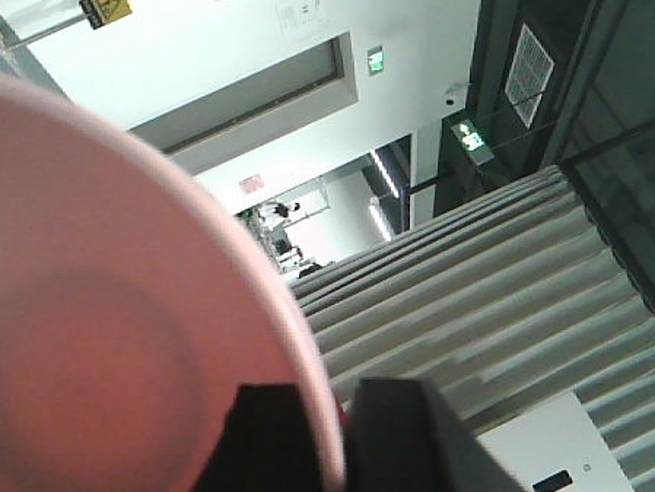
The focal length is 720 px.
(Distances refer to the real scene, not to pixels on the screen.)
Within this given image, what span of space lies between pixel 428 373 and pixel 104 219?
10.120ft

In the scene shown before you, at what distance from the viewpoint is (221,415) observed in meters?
0.150

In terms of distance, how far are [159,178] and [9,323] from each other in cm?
7.4

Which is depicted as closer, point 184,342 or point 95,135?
point 95,135

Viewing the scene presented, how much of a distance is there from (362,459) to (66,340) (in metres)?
0.085

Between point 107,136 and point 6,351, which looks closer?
point 107,136

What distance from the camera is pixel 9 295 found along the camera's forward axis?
0.152 metres

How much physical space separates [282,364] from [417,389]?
31 mm

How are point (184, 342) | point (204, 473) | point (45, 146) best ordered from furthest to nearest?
1. point (184, 342)
2. point (45, 146)
3. point (204, 473)

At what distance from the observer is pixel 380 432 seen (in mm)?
100

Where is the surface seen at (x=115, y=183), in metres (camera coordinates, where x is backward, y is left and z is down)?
(-0.124, 0.037, -0.011)

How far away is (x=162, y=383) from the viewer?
0.154 meters

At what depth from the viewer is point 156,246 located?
135 millimetres

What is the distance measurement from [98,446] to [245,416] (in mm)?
71

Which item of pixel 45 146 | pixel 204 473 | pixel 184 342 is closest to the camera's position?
pixel 204 473

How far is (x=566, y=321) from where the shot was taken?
3.104 m

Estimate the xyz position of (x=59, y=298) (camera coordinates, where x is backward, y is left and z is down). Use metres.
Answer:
(-0.151, 0.057, 0.011)

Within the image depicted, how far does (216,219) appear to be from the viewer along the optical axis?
0.323 feet

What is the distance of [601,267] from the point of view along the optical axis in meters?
3.159

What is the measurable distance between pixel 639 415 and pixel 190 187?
3.107 m

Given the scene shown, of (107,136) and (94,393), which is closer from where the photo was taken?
(107,136)

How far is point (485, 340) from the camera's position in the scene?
310.7 cm

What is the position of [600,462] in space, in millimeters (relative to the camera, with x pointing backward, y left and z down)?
(-2305, -862, 682)
